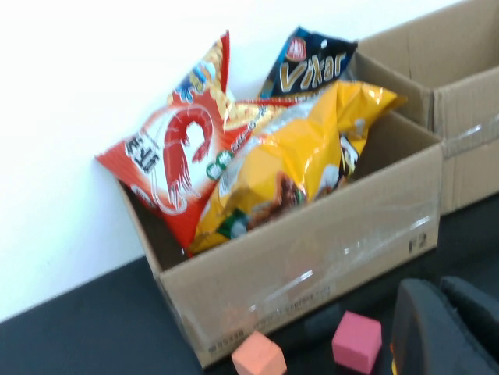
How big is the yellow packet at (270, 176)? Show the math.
Actual size ≈ 22.8 cm
Opposite edges: (196, 228), (392, 93)
Apparent size = √((392 − 196)² + (228 − 93)²) = 238 px
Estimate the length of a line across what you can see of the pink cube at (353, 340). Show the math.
Actual size ≈ 4.5 cm
Opposite edges: (334, 333), (379, 350)
Apparent size = √((379 − 334)² + (350 − 333)²) = 48 px
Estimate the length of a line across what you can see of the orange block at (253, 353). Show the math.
Actual size ≈ 4.8 cm
Opposite edges: (232, 353), (282, 353)
Apparent size = 282 − 232 = 50 px
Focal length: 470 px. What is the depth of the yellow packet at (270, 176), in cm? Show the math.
Distance from the camera = focal length × actual size ÷ apparent size = 470 × 22.8 ÷ 238 = 45.0 cm
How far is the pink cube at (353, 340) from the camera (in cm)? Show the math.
Distance from the camera = focal length × actual size ÷ apparent size = 470 × 4.5 ÷ 48 = 44.1 cm
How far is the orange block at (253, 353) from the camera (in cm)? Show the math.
Distance from the camera = focal length × actual size ÷ apparent size = 470 × 4.8 ÷ 50 = 45.1 cm
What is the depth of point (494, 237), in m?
0.55
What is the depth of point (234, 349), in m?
0.50
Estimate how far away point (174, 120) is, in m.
0.47
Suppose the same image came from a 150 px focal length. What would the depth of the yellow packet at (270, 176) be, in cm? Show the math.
Distance from the camera = focal length × actual size ÷ apparent size = 150 × 22.8 ÷ 238 = 14.4 cm
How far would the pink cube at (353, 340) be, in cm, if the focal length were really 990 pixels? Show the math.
Distance from the camera = focal length × actual size ÷ apparent size = 990 × 4.5 ÷ 48 = 92.8 cm
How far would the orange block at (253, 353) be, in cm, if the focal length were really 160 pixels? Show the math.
Distance from the camera = focal length × actual size ÷ apparent size = 160 × 4.8 ÷ 50 = 15.4 cm
